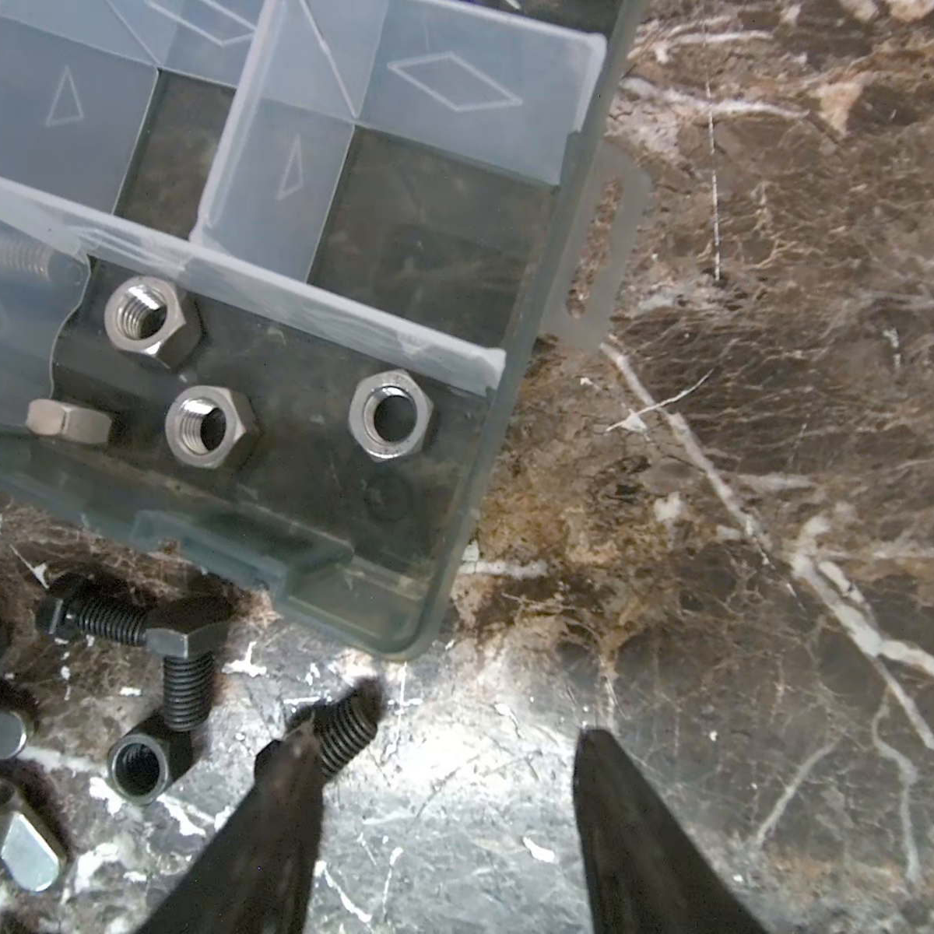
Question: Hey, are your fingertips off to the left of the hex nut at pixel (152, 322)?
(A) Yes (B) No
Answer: (B)

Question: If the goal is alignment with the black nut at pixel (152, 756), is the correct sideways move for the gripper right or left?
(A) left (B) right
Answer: (A)

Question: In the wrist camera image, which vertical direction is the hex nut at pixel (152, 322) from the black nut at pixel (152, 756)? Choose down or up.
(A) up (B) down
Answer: (A)

